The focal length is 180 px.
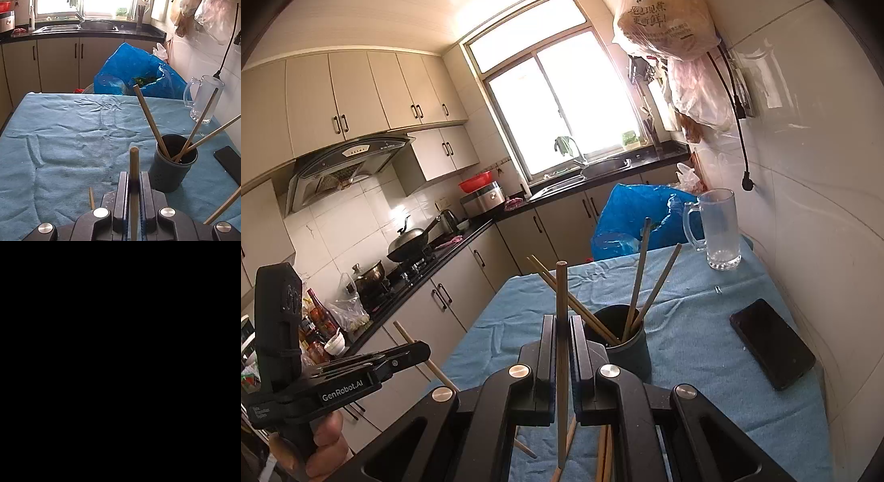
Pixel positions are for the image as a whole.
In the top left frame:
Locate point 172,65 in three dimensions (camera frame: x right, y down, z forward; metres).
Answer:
(0.384, -0.410, 1.261)

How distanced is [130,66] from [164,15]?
89.4 cm

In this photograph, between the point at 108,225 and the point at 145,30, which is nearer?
the point at 108,225

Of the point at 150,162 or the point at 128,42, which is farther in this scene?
the point at 128,42

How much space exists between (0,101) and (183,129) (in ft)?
5.058

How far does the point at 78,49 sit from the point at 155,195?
1491 mm

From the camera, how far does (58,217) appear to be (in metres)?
0.282

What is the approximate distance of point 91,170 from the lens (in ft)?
1.246

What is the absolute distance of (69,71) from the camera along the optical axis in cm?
149.9

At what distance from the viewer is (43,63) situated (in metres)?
1.414

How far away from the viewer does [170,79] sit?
74.9 cm

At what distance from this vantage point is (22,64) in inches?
54.77

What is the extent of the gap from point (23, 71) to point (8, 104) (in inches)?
15.08

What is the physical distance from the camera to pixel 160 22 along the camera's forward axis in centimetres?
146.9

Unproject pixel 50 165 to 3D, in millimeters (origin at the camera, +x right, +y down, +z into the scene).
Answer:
(-158, 99, 376)

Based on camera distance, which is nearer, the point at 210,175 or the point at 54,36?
the point at 210,175

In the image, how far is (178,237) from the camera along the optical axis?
0.193ft
